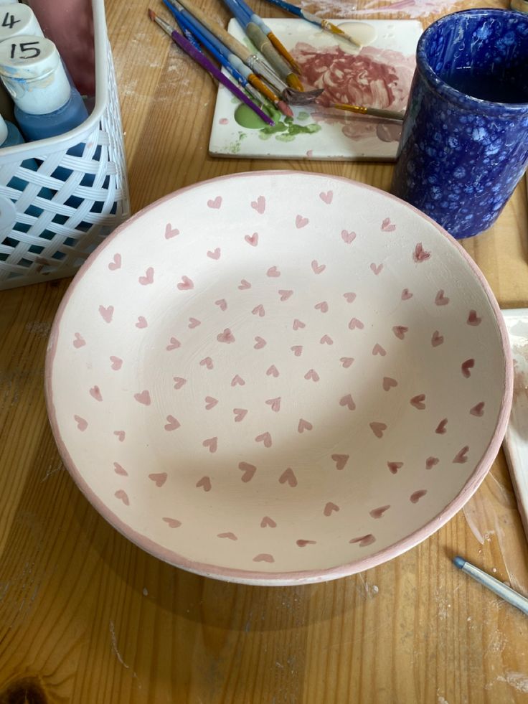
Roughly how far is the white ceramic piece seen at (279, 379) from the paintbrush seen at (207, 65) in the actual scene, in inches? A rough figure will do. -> 11 in
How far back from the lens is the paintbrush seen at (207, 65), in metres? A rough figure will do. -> 0.60 m
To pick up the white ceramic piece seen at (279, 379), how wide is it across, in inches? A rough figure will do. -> 11 in
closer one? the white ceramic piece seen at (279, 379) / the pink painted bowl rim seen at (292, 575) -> The pink painted bowl rim
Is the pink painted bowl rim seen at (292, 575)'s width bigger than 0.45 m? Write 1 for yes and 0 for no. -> 0
